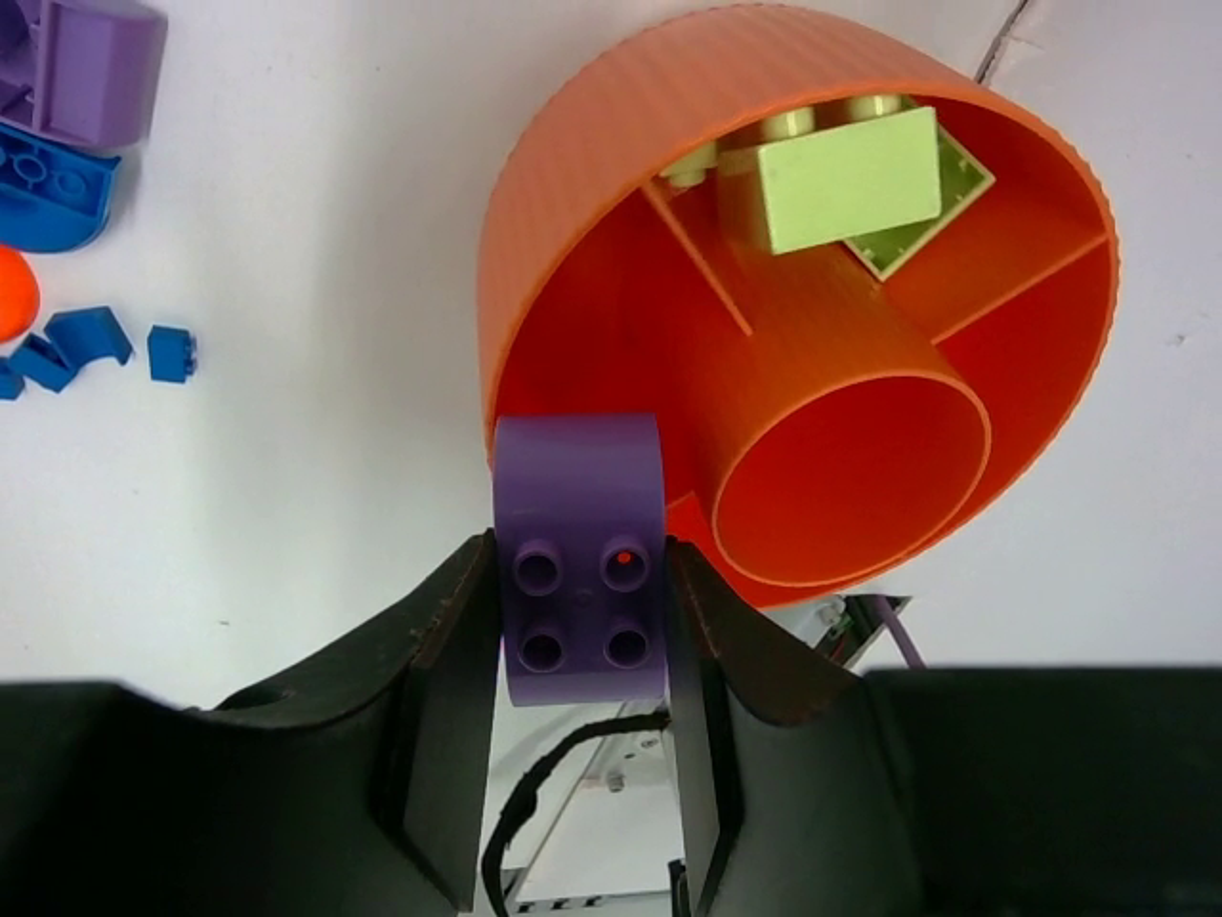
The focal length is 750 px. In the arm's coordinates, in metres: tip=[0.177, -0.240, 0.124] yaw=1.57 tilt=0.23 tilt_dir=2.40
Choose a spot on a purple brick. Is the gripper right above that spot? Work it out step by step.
Purple brick: pixel (579, 501)
Spot straight below the gripper: (584, 552)
Gap right in the image ≈ -0.001 m
Gap up in the image ≈ 0.016 m
Image right, in the arm's axes = (cos(yaw), sin(yaw)) = (cos(1.57), sin(1.57)) = (0.001, 1.000)
Image up, in the arm's axes = (-sin(yaw), cos(yaw)) = (-1.000, 0.001)
Move = gap right · image right + gap up · image up = -0.001 · (0.001, 1.000) + 0.016 · (-1.000, 0.001) = (-0.016, -0.001) m
New position = tip + move = (0.177, -0.240) + (-0.016, -0.001) = (0.161, -0.241) m
Length of the move = √((-0.016)² + (-0.001)²) = 0.016 m
Lined up (within 0.02 m)? 0.016 < 0.02, so yes
